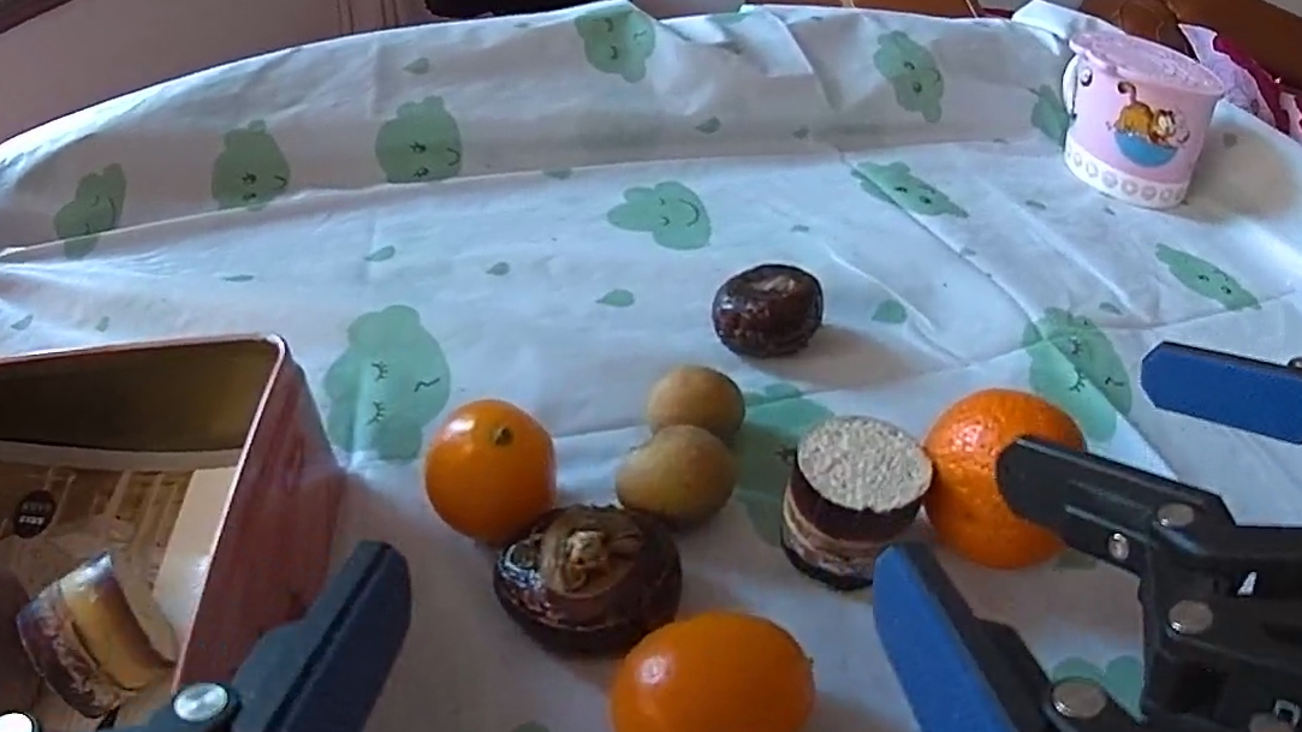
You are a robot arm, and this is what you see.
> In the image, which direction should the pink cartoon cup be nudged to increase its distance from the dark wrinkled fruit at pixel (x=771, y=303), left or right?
Right.
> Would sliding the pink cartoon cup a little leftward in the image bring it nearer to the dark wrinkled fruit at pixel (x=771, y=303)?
Yes.
